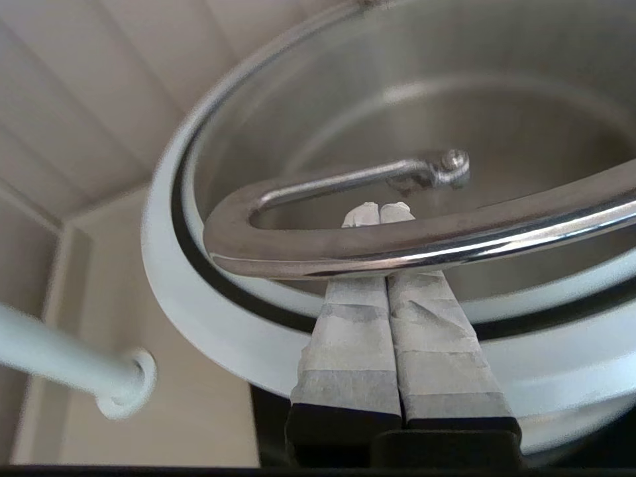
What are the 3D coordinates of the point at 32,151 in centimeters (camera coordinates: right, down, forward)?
(-30.0, -9.2, 47.0)

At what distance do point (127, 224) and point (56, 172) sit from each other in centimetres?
9.6

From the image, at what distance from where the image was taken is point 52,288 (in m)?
0.45

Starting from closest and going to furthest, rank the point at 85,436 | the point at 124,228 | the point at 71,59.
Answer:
the point at 85,436 → the point at 71,59 → the point at 124,228

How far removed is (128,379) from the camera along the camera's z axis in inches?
14.37

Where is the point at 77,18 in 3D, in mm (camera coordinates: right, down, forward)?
(-209, -192, 389)

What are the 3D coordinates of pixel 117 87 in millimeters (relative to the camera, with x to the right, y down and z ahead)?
(-197, -149, 437)

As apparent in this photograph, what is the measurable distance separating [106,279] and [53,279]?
5.3cm

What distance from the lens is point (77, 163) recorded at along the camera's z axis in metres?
0.49

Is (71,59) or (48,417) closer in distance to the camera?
(48,417)

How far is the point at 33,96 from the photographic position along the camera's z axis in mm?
429

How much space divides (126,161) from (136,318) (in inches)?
7.34

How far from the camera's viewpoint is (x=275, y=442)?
307 millimetres

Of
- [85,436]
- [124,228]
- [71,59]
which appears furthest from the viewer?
[124,228]

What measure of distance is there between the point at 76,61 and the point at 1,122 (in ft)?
0.34

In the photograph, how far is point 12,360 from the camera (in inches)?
11.31

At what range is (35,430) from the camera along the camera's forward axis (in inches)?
13.73

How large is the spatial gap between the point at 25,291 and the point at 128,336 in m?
0.14

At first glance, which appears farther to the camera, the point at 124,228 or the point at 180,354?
the point at 124,228

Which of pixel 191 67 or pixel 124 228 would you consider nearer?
pixel 191 67

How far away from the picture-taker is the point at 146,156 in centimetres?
49.9

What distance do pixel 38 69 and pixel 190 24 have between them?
0.485ft

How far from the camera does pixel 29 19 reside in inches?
15.08
